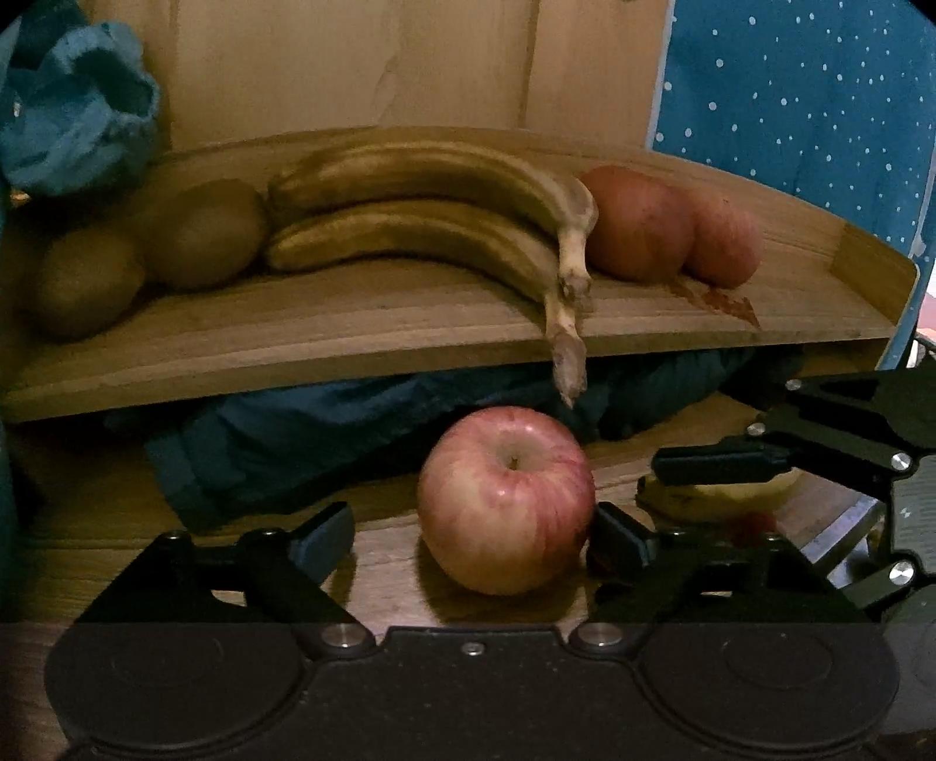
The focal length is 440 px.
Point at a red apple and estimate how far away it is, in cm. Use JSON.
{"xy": [505, 484], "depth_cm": 12.8}
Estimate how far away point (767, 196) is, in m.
0.271
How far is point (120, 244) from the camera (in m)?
0.140
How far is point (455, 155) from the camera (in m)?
0.174
